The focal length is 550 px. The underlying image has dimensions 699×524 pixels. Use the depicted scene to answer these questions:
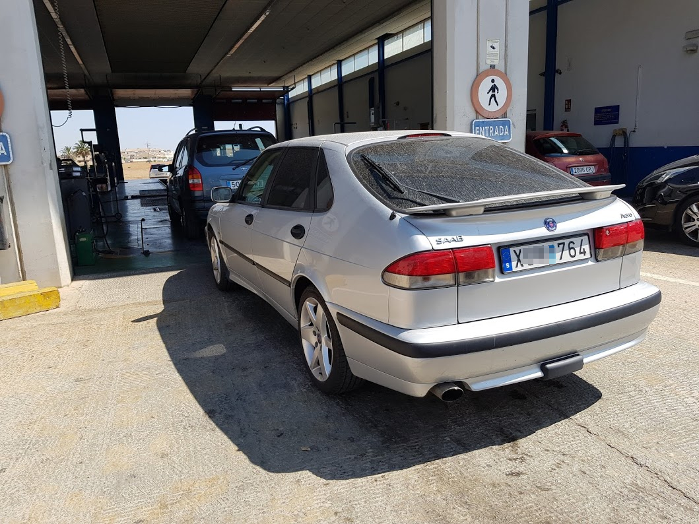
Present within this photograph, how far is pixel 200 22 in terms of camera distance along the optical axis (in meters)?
16.1

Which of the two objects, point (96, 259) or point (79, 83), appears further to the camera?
point (79, 83)

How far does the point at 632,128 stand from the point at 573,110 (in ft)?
6.48

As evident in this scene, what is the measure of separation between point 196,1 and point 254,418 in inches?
534

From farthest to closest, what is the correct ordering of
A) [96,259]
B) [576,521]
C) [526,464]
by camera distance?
[96,259] → [526,464] → [576,521]

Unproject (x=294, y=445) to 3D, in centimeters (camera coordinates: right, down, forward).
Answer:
(-28, 94, 285)

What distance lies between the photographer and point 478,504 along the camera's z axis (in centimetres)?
233

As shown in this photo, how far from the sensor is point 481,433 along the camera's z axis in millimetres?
2895

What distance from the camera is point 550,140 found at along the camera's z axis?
11141 millimetres

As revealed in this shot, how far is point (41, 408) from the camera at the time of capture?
3.38 m

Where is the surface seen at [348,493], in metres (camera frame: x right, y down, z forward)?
(-0.01, 1.02, 2.44)

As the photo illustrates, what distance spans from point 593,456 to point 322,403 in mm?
1473

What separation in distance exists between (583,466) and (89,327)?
415 centimetres

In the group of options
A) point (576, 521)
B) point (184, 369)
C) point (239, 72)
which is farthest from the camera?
point (239, 72)

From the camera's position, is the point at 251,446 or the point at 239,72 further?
the point at 239,72

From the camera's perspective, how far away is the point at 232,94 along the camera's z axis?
30812 mm

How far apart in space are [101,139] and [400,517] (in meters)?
31.7

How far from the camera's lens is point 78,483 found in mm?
2596

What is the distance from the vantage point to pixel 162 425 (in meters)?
3.10

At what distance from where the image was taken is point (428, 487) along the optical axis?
2.46 metres

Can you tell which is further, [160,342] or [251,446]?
[160,342]

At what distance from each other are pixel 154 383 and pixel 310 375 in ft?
3.47

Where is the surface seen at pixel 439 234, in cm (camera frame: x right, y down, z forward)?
(41, -12, 253)
